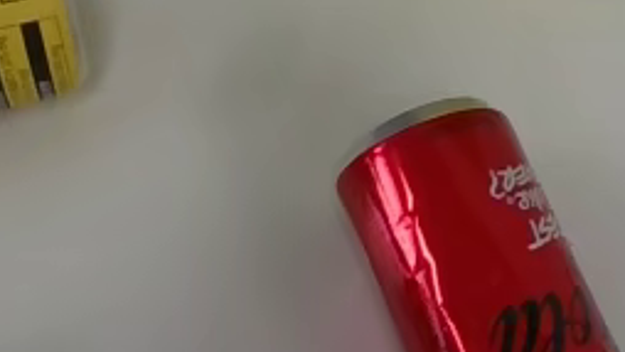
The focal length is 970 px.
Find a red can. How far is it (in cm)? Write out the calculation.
Position in the image: (493, 313)
Edges: (400, 344), (581, 273)
Apparent size = √((581 - 400)² + (344 - 273)²) = 194 px
Physical size ≈ 4.9 cm
Distance from the camera = focal length × physical size / apparent size = 970 × 4.9 / 194 = 24.5 cm
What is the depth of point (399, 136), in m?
0.249
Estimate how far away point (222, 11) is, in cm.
32.0
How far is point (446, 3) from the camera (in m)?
0.330
